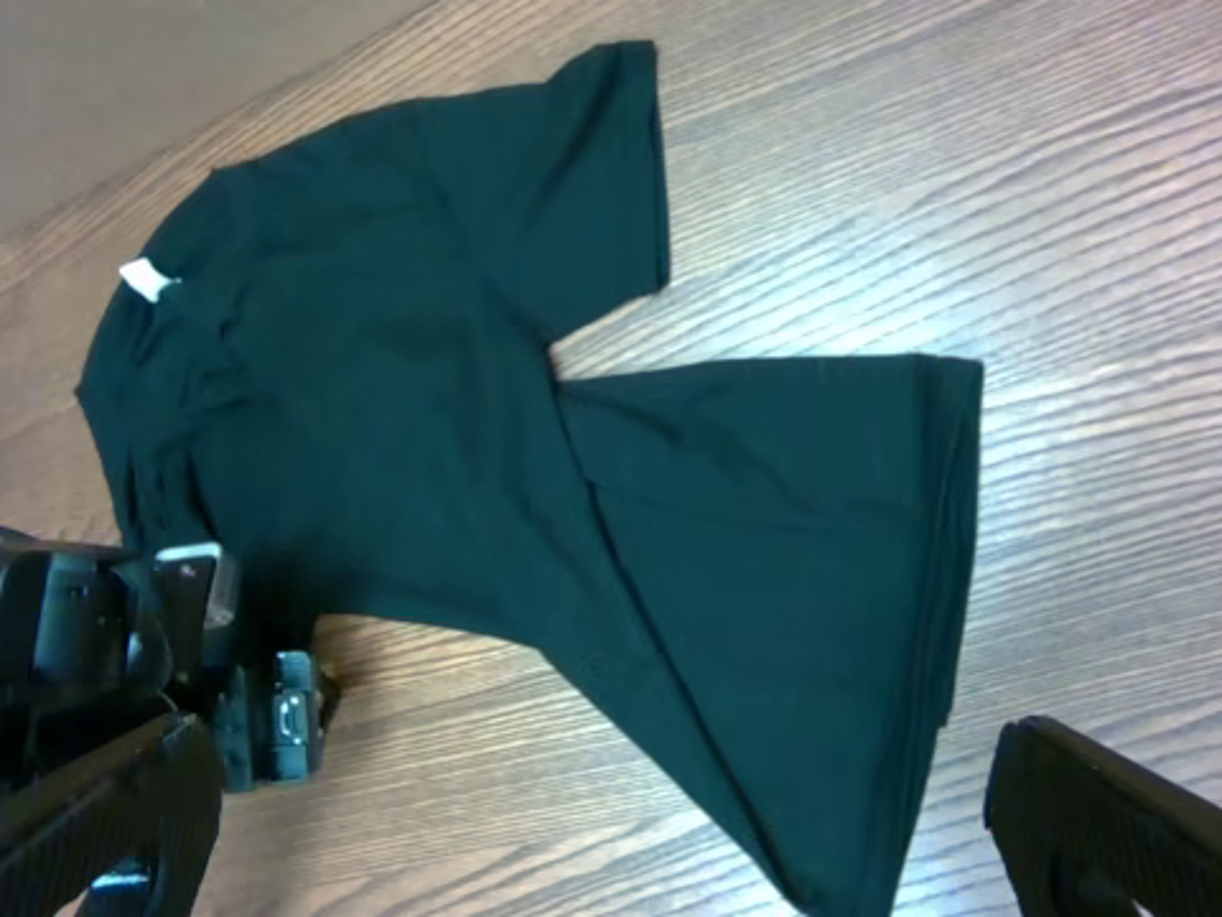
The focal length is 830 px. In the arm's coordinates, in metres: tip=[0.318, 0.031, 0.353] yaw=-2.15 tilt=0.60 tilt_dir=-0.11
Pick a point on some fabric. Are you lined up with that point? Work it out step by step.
Fabric: pixel (693, 523)
Where the gripper would land, going straight down: (807, 590)
Gap right in the image: about -0.061 m
Gap up in the image: about 0.035 m
Image right, in the arm's axes = (cos(yaw), sin(yaw)) = (cos(-2.15), sin(-2.15)) = (-0.547, -0.837)
Image up, in the arm's axes = (-sin(yaw), cos(yaw)) = (0.837, -0.547)
Move = gap right * image right + gap up * image up = -0.061 * (-0.547, -0.837) + 0.035 * (0.837, -0.547) = (0.063, 0.032) m
Target = tip + move = (0.318, 0.031) + (0.063, 0.032) = (0.381, 0.063) m
Distance to move = sqrt(0.063^2 + 0.032^2) = 0.071 m
Lined up (within 0.02 m)? 0.071 >= 0.02, so no
